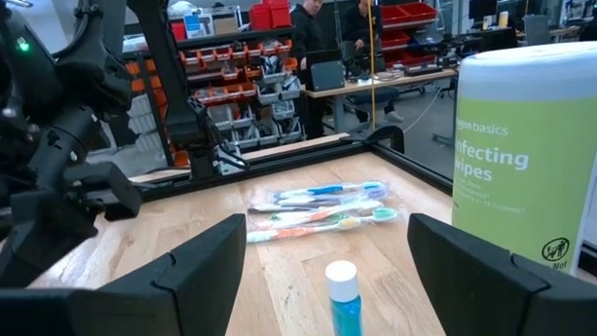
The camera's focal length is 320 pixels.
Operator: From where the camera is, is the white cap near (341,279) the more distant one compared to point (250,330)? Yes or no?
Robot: No
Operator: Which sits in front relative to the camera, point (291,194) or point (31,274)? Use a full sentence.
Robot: Between point (291,194) and point (31,274), the one that comes first in depth is point (31,274).
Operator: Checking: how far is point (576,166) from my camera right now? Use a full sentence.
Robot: The depth at point (576,166) is 0.235 m.
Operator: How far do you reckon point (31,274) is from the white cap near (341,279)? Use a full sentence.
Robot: Measured point to point, point (31,274) and the white cap near (341,279) are 0.214 m apart.
